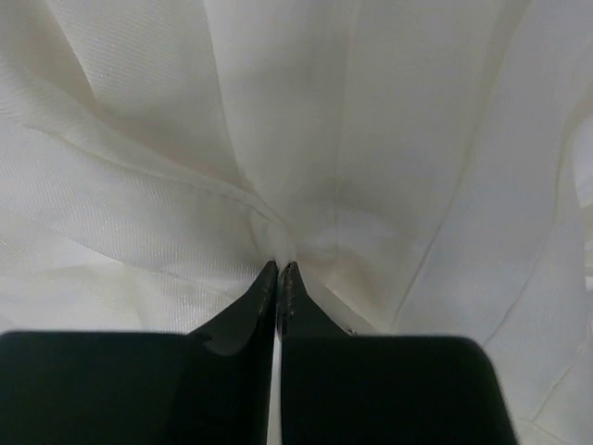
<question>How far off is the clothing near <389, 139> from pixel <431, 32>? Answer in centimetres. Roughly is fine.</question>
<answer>It's about 4 cm.</answer>
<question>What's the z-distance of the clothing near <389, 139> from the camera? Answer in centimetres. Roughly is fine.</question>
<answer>Somewhere near 13 cm.</answer>
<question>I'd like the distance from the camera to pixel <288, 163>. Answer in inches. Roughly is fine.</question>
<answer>About 5 in from the camera.</answer>
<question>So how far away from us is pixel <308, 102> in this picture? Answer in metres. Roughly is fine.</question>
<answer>I'd estimate 0.13 m.</answer>
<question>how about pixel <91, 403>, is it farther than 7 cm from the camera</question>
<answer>No</answer>
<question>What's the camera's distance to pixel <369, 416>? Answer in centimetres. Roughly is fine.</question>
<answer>I'd say 3 cm.</answer>
